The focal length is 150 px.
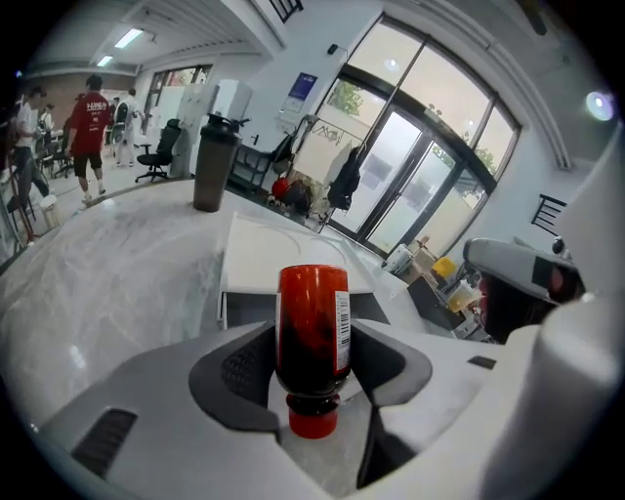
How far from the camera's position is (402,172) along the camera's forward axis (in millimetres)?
2117

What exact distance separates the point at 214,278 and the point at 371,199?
9.000 ft

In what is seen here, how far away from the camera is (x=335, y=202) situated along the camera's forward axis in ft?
7.086

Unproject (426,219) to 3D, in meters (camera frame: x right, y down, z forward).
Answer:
(2.179, -0.565, 2.339)

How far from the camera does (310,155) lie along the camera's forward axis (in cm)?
224.1

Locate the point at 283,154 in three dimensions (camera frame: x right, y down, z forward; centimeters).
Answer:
(-40.6, -141.9, 197.4)

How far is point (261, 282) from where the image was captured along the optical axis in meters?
0.156

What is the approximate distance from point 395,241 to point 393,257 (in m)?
0.529

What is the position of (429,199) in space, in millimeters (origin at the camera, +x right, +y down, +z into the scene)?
(2168, -907, 2199)

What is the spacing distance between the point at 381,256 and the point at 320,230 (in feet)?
4.733

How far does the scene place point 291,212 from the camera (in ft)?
7.999

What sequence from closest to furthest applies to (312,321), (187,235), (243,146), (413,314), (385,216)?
1. (312,321)
2. (187,235)
3. (413,314)
4. (243,146)
5. (385,216)

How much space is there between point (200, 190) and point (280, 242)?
0.236 metres

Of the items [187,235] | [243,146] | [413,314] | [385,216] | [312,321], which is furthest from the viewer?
[385,216]

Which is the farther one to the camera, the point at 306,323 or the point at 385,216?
the point at 385,216

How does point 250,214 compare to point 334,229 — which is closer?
point 250,214

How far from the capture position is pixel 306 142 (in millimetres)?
2120

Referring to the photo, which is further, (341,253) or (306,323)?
(341,253)

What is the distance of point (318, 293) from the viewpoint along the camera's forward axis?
93 mm

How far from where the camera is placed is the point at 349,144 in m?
1.797

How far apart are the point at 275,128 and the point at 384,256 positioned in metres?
3.070

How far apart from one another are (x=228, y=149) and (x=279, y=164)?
2.077 meters

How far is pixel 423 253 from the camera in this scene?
208.0cm
